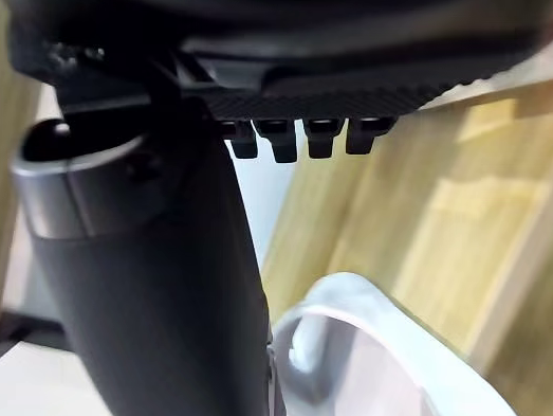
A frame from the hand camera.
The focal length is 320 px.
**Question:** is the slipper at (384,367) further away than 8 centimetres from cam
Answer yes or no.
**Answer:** Yes

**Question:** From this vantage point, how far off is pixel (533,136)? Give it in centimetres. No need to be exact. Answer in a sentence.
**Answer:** The distance between the lens and pixel (533,136) is 14 centimetres.

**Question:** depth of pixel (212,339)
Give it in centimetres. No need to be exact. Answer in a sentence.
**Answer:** Measured from the camera, pixel (212,339) is 7 centimetres away.

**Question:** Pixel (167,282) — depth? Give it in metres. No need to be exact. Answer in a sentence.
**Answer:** The camera sees pixel (167,282) at a depth of 0.06 metres.

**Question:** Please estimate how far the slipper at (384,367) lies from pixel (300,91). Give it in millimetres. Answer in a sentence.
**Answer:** The vector from the slipper at (384,367) to pixel (300,91) has a length of 164 millimetres.

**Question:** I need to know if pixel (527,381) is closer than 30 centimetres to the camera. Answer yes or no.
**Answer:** Yes

